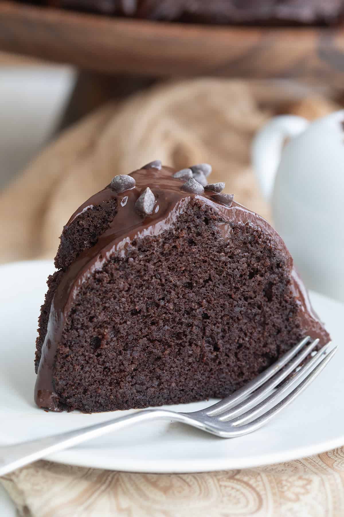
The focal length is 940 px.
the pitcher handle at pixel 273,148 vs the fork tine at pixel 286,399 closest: The fork tine
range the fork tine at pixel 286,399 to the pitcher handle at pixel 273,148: 7 inches
